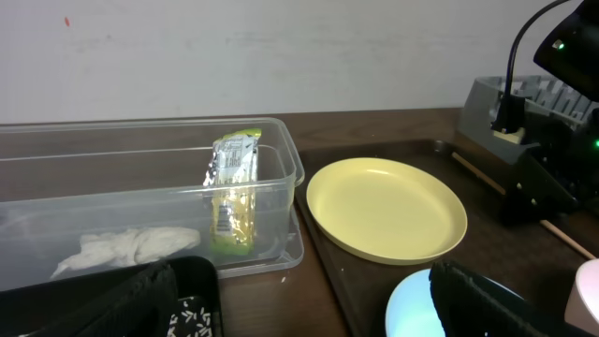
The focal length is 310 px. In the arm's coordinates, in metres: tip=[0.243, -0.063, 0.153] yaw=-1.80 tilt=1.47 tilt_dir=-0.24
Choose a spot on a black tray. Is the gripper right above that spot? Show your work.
Black tray: at (34, 304)
Spot straight below the gripper: below the image
Offset right in the image ≈ -0.190 m
Offset up in the image ≈ 0.075 m
Image right, in the arm's axes = (cos(yaw), sin(yaw)) = (cos(-1.80), sin(-1.80)) = (-0.227, -0.974)
Image up, in the arm's axes = (-sin(yaw), cos(yaw)) = (0.974, -0.227)
Move = offset right × image right + offset up × image up = -0.190 × (-0.227, -0.974) + 0.075 × (0.974, -0.227) = (0.116, 0.168) m
Goal = tip + move = (0.243, -0.063) + (0.116, 0.168) = (0.359, 0.105) m
Distance to move = √(0.116² + 0.168²) = 0.204 m
Lined up (within 0.02 m)? 0.204 ≥ 0.02, so no
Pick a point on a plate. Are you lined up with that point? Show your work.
Plate: at (389, 213)
Spot straight below the gripper: below the image
Offset right in the image ≈ 0.119 m
Offset up in the image ≈ 0.218 m
Image right, in the arm's axes = (cos(yaw), sin(yaw)) = (cos(-1.80), sin(-1.80)) = (-0.227, -0.974)
Image up, in the arm's axes = (-sin(yaw), cos(yaw)) = (0.974, -0.227)
Move = offset right × image right + offset up × image up = 0.119 × (-0.227, -0.974) + 0.218 × (0.974, -0.227) = (0.185, -0.165) m
Goal = tip + move = (0.243, -0.063) + (0.185, -0.165) = (0.428, -0.228) m
Distance to move = √(0.185² + (-0.165)²) = 0.248 m
Lined up (within 0.02 m)? 0.248 ≥ 0.02, so no
